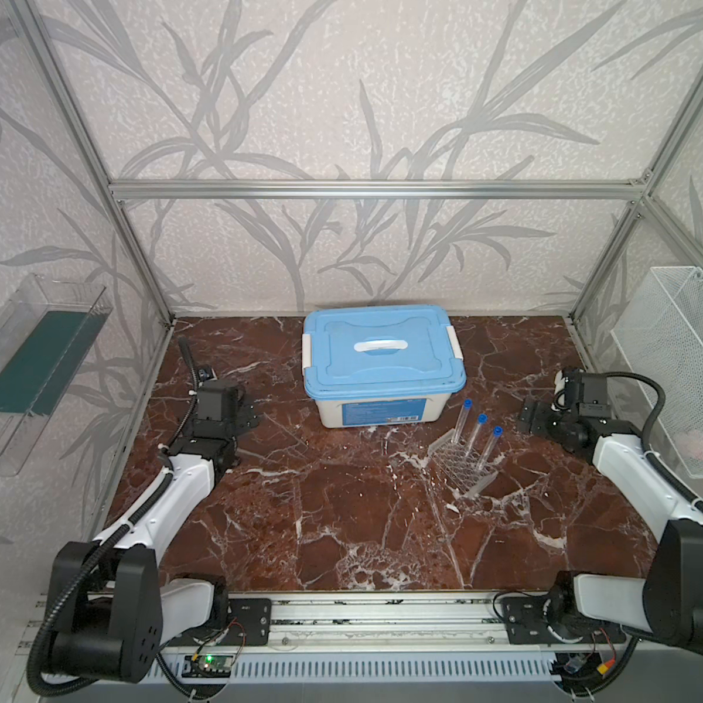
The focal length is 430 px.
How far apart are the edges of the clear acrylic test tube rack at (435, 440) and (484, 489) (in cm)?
14.1
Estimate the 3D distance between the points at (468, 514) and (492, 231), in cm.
67.3
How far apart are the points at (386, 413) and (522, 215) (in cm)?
58.4
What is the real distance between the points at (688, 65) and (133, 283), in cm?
127.9
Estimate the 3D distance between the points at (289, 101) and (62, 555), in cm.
82.9
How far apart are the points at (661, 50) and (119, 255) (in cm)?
119.9
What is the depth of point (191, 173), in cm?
95.4
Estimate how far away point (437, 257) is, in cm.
114.4
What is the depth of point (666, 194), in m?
0.94
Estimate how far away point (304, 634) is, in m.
0.74
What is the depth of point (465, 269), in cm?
117.4
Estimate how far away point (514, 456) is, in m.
0.97
